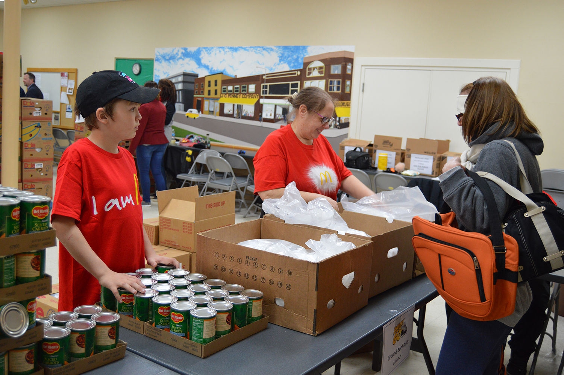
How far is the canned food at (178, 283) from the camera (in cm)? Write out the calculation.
Opposite edges: (168, 282), (190, 282)
Real span ≈ 6.8 cm
Span in pixels = 190 − 168 = 22 px
Focal length ≈ 430 px
Distance = focal length × real span ÷ span in pixels = 430 × 6.8 ÷ 22 = 132.9 cm
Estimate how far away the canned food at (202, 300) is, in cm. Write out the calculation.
Opposite edges: (188, 299), (213, 299)
Real span ≈ 6.9 cm
Span in pixels = 213 − 188 = 25 px
Distance = focal length × real span ÷ span in pixels = 430 × 6.9 ÷ 25 = 118.7 cm
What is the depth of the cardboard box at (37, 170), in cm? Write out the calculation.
Opposite edges: (20, 173), (53, 172)
Real span ≈ 36.7 cm
Span in pixels = √((53 − 20)² + (173 − 172)²) = 33 px
Distance = focal length × real span ÷ span in pixels = 430 × 36.7 ÷ 33 = 478.2 cm
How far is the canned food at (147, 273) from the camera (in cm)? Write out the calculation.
Opposite edges: (135, 272), (157, 271)
Real span ≈ 7.0 cm
Span in pixels = √((157 − 135)² + (272 − 271)²) = 22 px
Distance = focal length × real span ÷ span in pixels = 430 × 7.0 ÷ 22 = 136.8 cm
